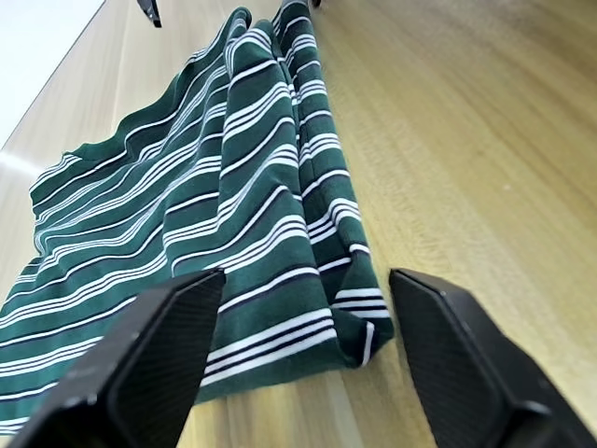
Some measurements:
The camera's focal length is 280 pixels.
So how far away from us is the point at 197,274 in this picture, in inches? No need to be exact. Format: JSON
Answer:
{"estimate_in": 3}
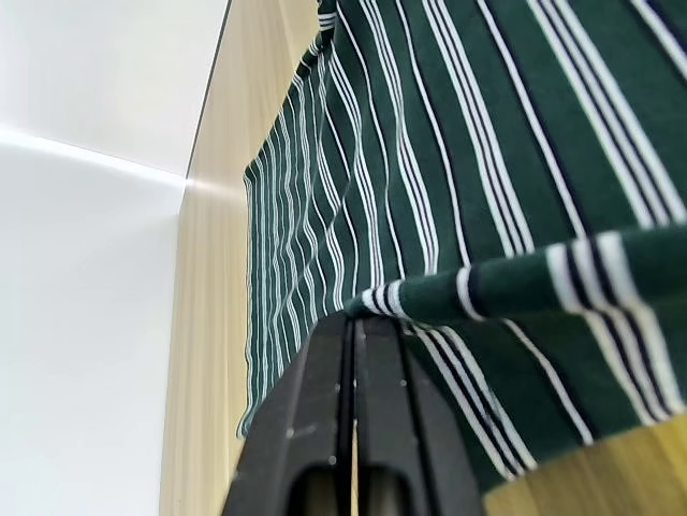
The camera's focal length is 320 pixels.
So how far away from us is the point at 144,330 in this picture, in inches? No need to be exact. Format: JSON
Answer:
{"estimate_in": 28}
